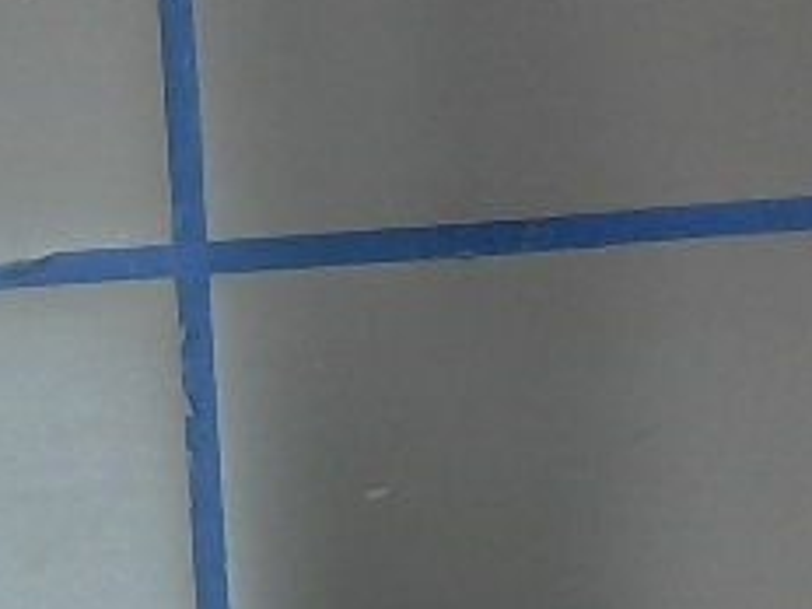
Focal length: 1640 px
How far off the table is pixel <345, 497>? Its height is 0 millimeters.
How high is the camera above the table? It's 480 millimeters up.
